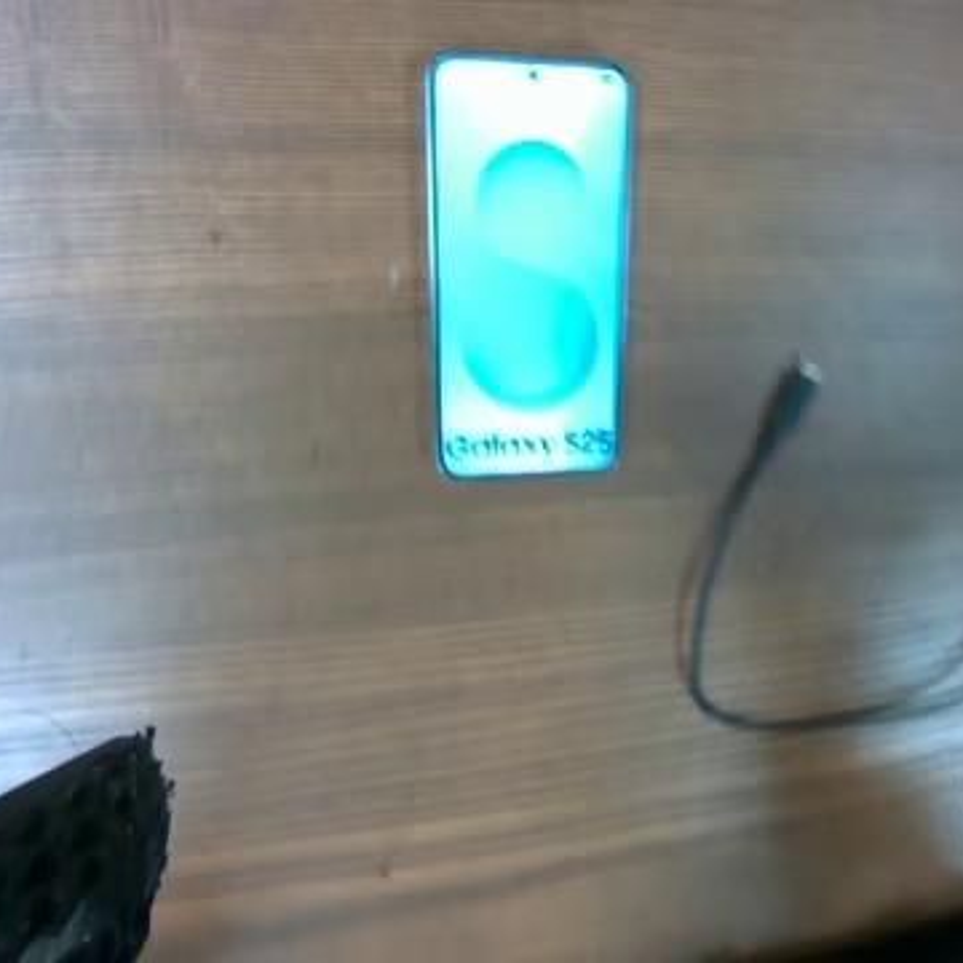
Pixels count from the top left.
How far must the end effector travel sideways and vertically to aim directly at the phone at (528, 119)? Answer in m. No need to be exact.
Left 0.02 m; up 0.05 m

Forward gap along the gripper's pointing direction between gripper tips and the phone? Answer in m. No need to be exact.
0.25 m

